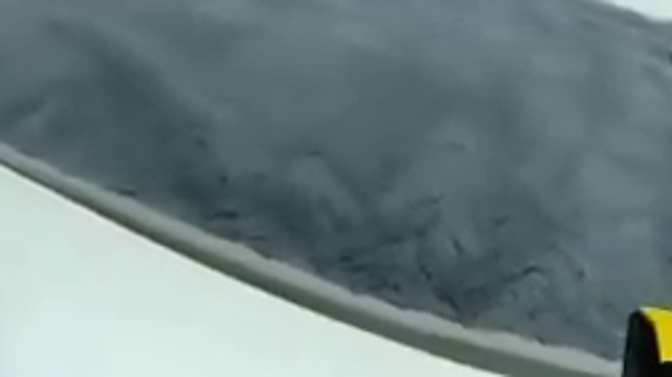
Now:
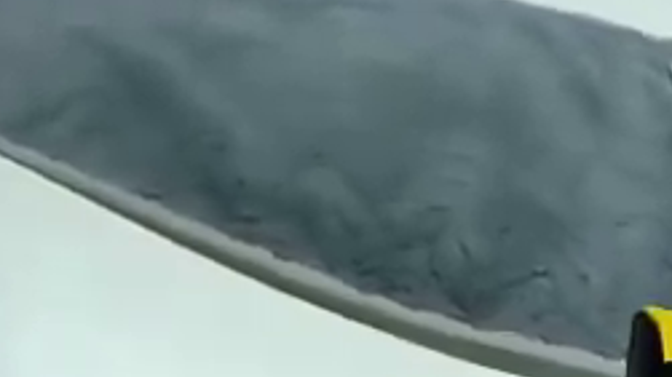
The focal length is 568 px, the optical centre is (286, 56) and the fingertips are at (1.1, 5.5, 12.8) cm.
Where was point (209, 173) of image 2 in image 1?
[189, 169]
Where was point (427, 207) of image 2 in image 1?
[417, 200]
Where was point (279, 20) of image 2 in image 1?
[268, 7]
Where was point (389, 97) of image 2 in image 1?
[380, 87]
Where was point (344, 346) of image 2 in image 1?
[331, 345]
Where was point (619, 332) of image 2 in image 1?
[617, 331]
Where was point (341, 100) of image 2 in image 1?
[331, 91]
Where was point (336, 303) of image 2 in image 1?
[320, 303]
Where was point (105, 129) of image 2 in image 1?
[83, 124]
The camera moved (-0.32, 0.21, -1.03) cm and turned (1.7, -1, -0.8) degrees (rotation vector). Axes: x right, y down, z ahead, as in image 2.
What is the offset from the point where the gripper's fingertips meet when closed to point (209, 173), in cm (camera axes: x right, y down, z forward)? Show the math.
Match in image 1: (189, 169)
Lens distortion: small
Without the rotation = (189, 169) rotated by (-1.7, 1, 0.8) degrees = (197, 185)
Shift in x = 197 - 209 = -12 px
Pixels from centre = 197 - 286 = -89 px
Depth = (focal length * move right - pixels from centre * move ahead) / shift = (568 * (-0.32) - (-89) * (-1.03)) / (-12) = (-181.76 - 91.67) / (-12) = -273.43 / (-12) = 22.8 cm
Right of the camera ~ -3.2 cm
Down from the camera ~ 4.8 cm
From the fingertips = (right, down, depth) - fingertips = (-3.2, 4.8, 22.8) - (1.1, 5.5, 12.8) = (-4.3, -0.7, 10.0) cm
Would the fingertips close on that exact spot? no
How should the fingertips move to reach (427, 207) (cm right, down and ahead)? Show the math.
Match in image 1: (417, 200)
Lens distortion: small
Without the rotation = (417, 200) rotated by (-1.7, 1, 0.8) degrees = (426, 221)
Shift in y = 221 - 207 = 14 px
Pixels from centre = 221 - 56 = 165 px
Depth = (focal length * move down - pixels from centre * move ahead) / shift = (568 * 0.21 - 165 * (-1.03)) / 14 = (119.28 - (-169.95)) / 14 = 289.23 / 14 = 20.7 cm
Right of the camera ~ 5.3 cm
Down from the camera ~ 5.8 cm
From the fingertips = (right, down, depth) - fingertips = (5.3, 5.8, 20.7) - (1.1, 5.5, 12.8) = (4.2, 0.3, 7.9) cm
Would the fingertips close on that exact spot? no
